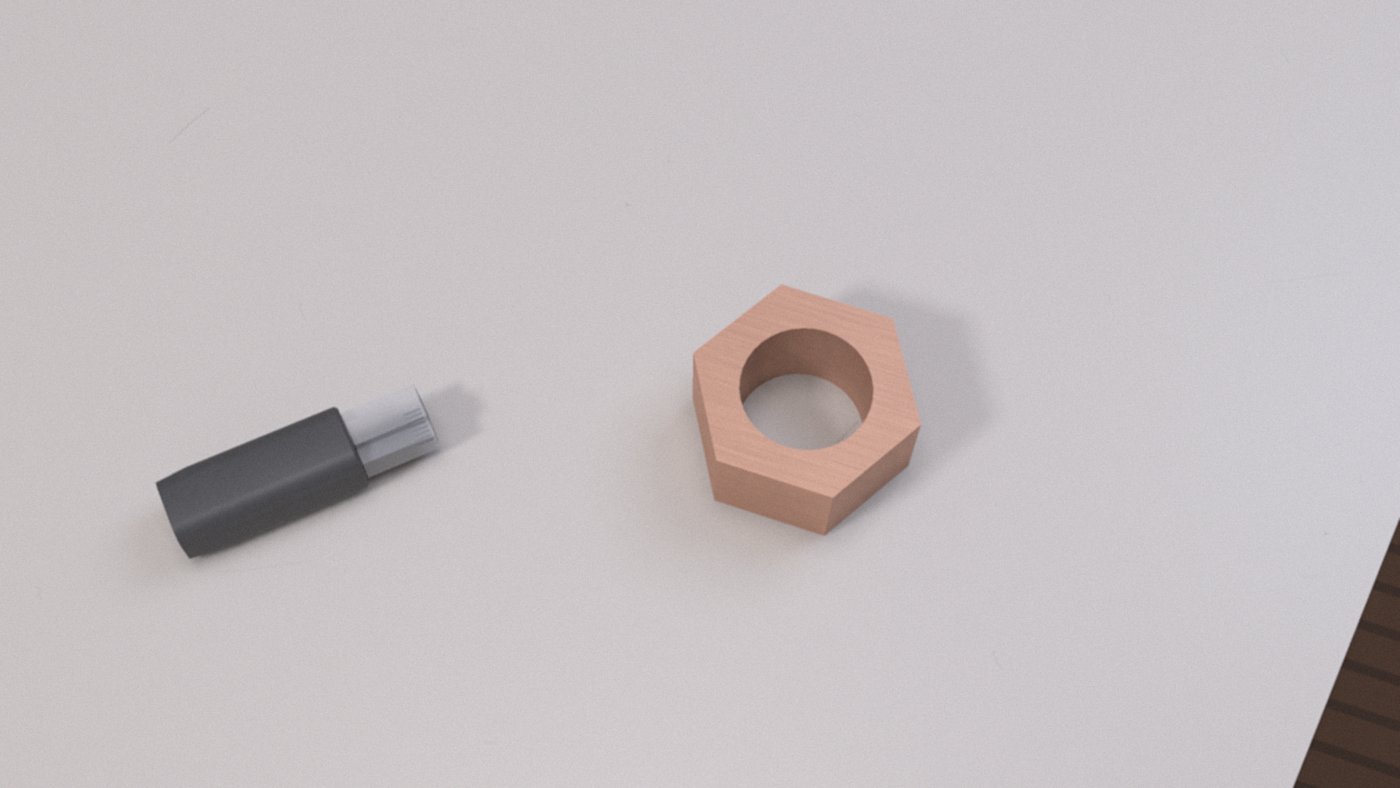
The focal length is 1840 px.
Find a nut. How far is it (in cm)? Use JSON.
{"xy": [823, 353], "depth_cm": 35.5}
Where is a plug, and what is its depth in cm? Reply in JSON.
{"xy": [293, 470], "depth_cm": 34.0}
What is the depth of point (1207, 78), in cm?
39.5
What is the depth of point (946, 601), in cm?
34.6
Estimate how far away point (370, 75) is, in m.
0.39
